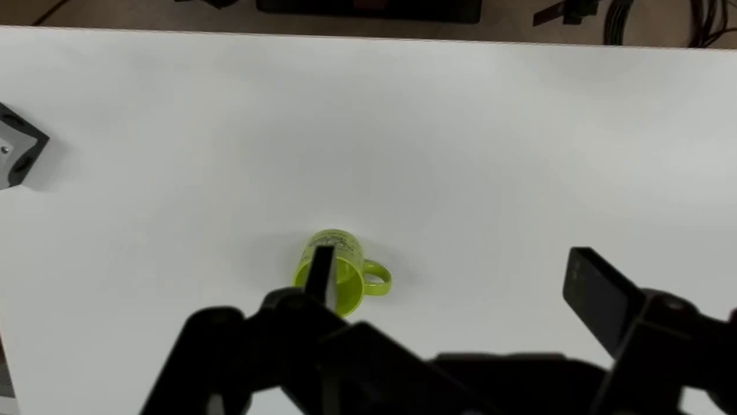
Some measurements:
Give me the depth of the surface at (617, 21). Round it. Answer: About 126 centimeters from the camera.
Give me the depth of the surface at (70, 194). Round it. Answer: About 57 centimeters from the camera.
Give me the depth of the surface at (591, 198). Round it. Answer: About 58 centimeters from the camera.
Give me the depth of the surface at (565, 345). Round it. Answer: About 65 centimeters from the camera.
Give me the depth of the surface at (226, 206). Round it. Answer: About 57 centimeters from the camera.
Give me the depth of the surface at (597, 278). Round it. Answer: About 14 centimeters from the camera.
